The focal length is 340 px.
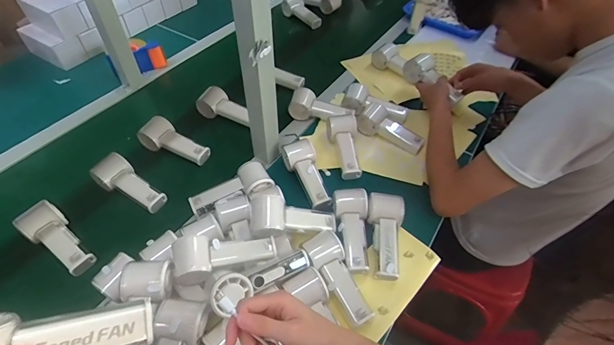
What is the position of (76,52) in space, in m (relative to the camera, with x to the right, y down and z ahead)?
(-0.628, -0.329, 0.936)

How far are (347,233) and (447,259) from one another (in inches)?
17.20

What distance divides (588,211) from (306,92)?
595 millimetres

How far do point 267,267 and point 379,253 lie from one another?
0.642 feet

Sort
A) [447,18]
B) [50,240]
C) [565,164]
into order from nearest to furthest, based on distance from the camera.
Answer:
[565,164]
[50,240]
[447,18]

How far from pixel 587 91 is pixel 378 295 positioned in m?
0.412

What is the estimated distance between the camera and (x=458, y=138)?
0.857 metres

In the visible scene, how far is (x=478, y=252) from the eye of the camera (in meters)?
0.788

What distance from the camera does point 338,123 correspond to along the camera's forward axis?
0.755m

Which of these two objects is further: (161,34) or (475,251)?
(161,34)

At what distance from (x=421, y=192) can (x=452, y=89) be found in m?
0.278

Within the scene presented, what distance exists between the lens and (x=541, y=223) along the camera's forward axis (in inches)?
25.91

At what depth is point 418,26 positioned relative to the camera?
45.55 inches

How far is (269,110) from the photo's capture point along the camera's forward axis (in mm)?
633

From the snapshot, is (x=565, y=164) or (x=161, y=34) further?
(x=161, y=34)

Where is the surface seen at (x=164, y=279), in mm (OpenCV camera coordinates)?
(-199, 150, 481)

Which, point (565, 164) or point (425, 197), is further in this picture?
point (425, 197)

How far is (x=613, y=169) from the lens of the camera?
1.655 feet

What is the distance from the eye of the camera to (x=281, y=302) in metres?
0.354

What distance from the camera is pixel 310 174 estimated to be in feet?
2.199

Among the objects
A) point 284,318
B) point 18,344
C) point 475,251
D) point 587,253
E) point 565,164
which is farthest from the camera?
point 587,253

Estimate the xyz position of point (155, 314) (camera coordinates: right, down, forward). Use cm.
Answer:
(-20.4, 19.1, 46.3)

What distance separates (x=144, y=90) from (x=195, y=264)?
613mm
